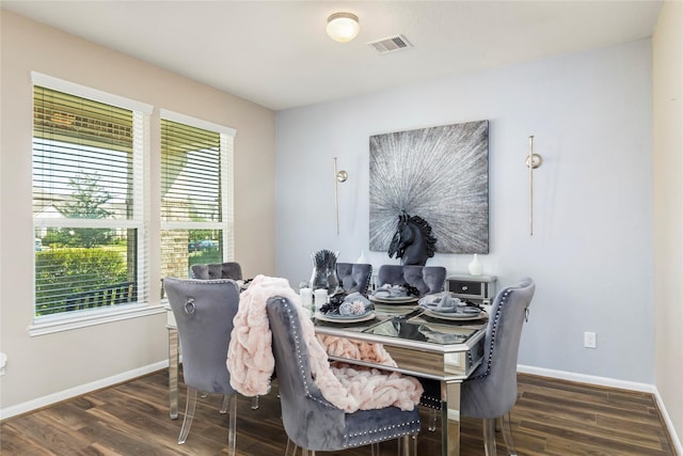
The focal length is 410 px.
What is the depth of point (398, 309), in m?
2.38
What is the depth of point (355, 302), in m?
2.05
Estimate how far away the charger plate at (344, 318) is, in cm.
200.6
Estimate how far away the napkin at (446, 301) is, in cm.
217.4
